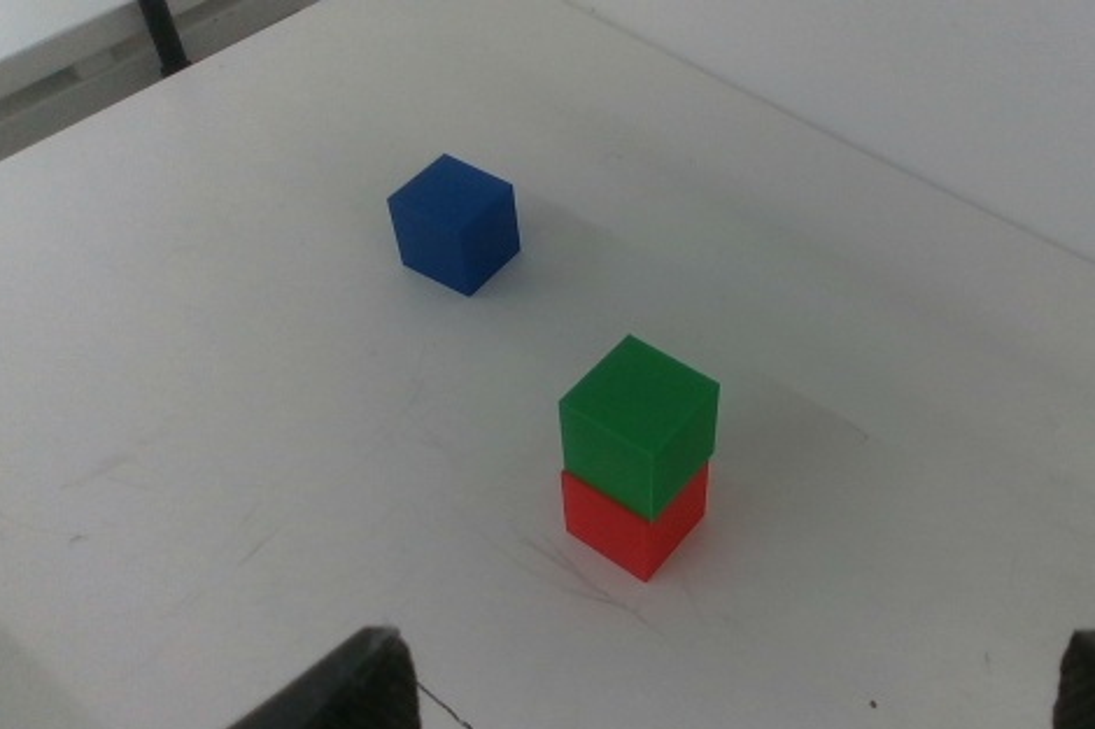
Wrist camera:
> If the green cube seen at 641,404 were nudged slightly to the right from the camera's view, would the green cube seen at 641,404 and the blue cube seen at 455,217 end up further apart or closer together?
further apart
> In a Cartesian frame with y pointing up over the image, would subtracting the y of the green cube seen at 641,404 from the y of the blue cube seen at 455,217 give a positive or negative number?
positive
> Suppose the green cube seen at 641,404 leans over sideways onto the blue cube seen at 455,217. Which side of the green cube seen at 641,404 should be propped, left or right, camera's view?
left
